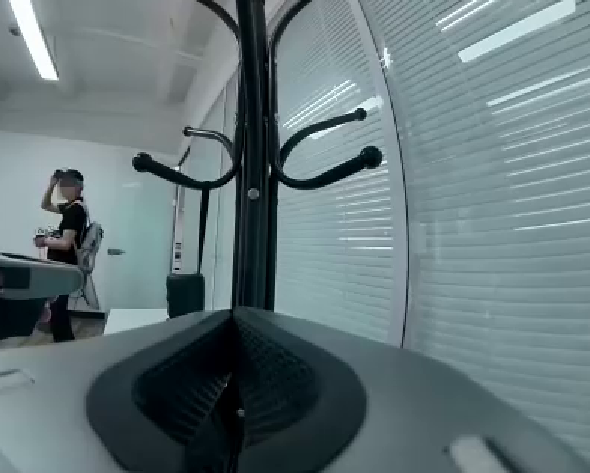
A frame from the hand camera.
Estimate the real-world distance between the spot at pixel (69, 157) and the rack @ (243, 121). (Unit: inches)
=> 167.6 in
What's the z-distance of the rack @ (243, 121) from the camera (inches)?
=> 11.1 in
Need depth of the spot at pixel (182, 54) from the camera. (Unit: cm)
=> 222.1 cm
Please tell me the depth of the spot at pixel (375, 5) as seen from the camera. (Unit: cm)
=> 56.8 cm
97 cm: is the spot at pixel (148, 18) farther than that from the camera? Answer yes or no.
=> yes
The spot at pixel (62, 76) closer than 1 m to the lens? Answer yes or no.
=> no
